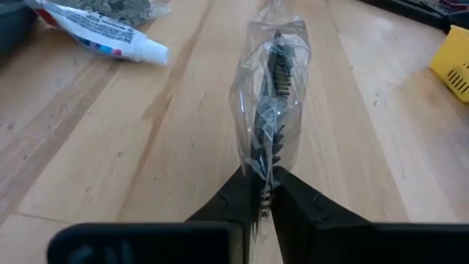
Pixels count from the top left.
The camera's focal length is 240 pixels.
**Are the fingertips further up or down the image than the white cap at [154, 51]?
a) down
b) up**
a

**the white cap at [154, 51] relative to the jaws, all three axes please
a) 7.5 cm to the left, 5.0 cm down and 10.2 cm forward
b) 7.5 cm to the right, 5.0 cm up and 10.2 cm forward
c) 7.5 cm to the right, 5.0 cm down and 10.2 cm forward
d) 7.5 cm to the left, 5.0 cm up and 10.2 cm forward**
d

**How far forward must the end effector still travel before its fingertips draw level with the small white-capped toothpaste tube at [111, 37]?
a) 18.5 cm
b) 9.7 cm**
b

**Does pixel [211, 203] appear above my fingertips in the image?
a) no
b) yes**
a

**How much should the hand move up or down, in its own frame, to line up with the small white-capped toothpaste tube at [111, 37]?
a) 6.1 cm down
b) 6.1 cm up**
b

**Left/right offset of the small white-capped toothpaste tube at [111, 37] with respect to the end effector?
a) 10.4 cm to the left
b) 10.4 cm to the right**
a

